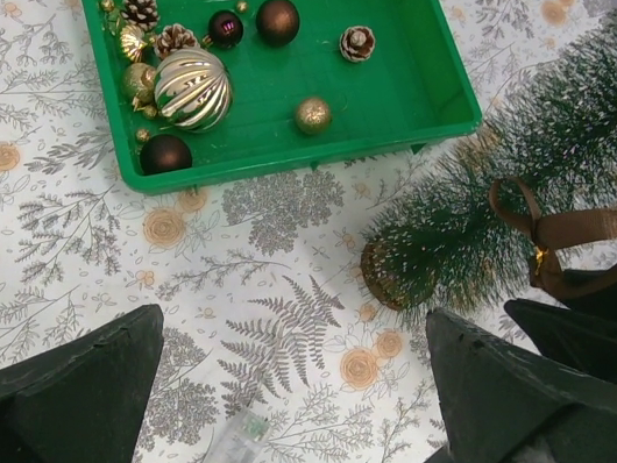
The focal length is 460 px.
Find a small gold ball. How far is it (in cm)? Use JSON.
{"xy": [312, 113], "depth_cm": 46.4}
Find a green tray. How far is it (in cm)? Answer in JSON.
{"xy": [405, 98], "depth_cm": 53.5}
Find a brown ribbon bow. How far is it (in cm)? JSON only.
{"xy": [555, 232], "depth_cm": 23.8}
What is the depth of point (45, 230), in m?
0.415
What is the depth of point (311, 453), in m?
0.427
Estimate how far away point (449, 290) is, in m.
0.360
